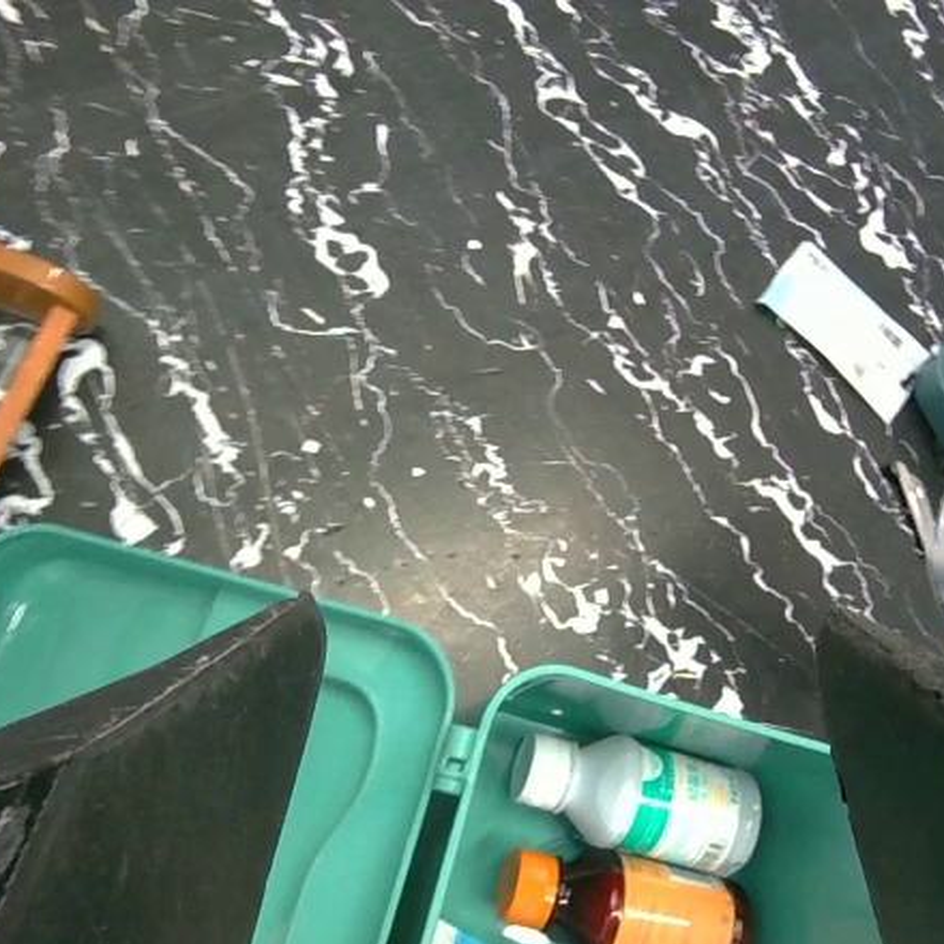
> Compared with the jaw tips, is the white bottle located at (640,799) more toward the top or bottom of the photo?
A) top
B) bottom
B)
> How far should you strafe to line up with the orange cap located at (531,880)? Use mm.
left by 15 mm
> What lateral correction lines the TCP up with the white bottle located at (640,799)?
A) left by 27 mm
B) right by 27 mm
B)
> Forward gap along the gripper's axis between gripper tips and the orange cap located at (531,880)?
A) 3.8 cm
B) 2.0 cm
B)
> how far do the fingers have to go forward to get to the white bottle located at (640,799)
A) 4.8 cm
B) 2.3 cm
A)
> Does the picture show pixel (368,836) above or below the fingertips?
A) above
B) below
B)
